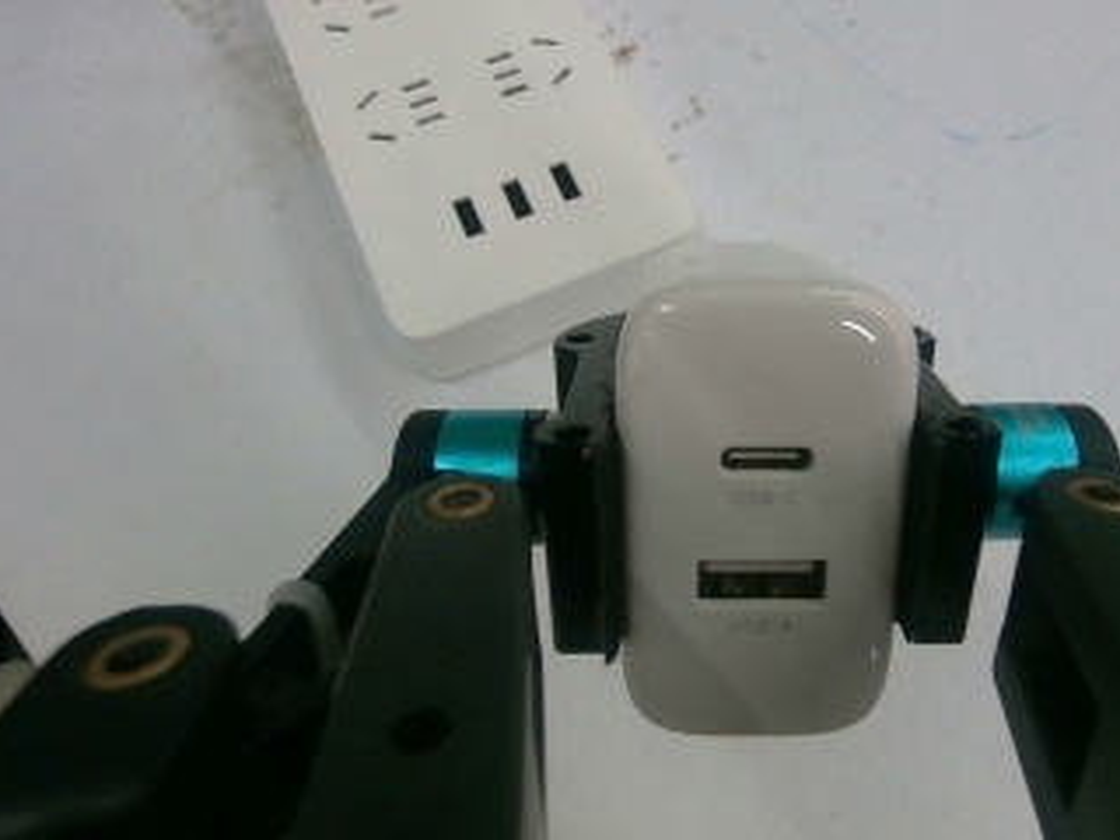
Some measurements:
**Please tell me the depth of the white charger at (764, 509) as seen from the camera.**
0.090 meters

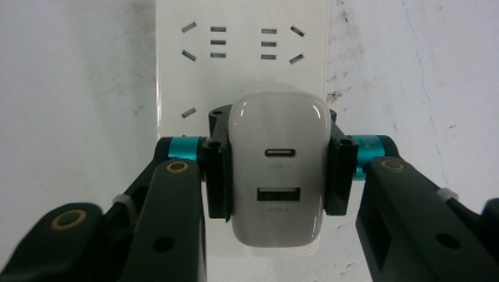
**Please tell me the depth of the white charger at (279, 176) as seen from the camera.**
0.091 meters

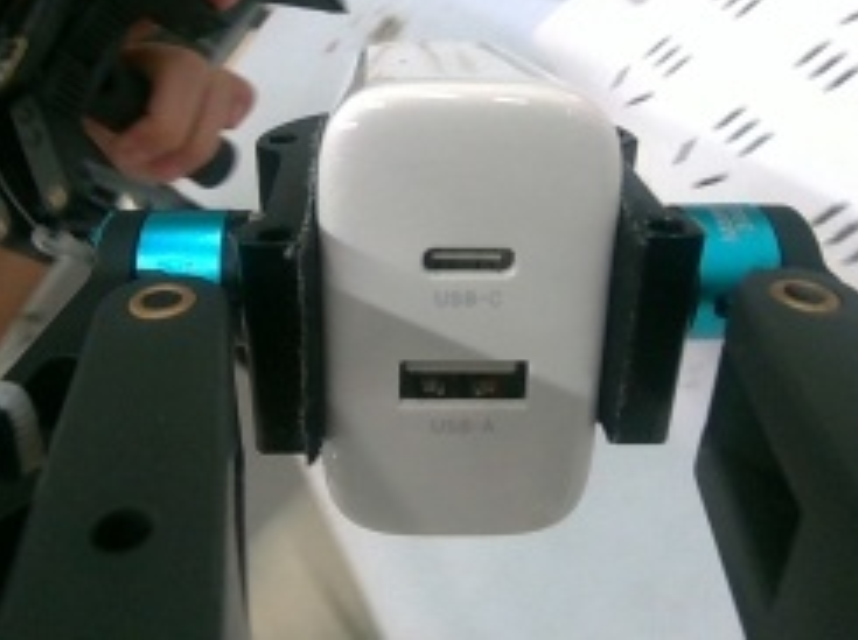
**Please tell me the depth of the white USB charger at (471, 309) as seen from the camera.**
0.091 meters

